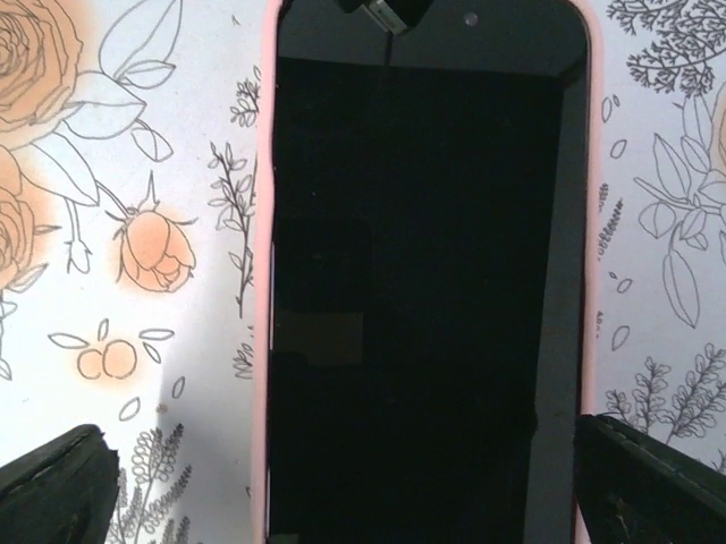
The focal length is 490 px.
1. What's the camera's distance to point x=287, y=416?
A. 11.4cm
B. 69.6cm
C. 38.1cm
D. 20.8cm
A. 11.4cm
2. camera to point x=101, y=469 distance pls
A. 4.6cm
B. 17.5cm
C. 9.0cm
C. 9.0cm
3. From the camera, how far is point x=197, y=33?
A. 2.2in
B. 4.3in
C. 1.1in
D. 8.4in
B. 4.3in
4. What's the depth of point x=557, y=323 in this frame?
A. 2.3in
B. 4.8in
B. 4.8in
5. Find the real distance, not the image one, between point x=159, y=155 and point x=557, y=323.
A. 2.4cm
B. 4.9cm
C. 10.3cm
C. 10.3cm
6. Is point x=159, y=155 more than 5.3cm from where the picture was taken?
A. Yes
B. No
A. Yes
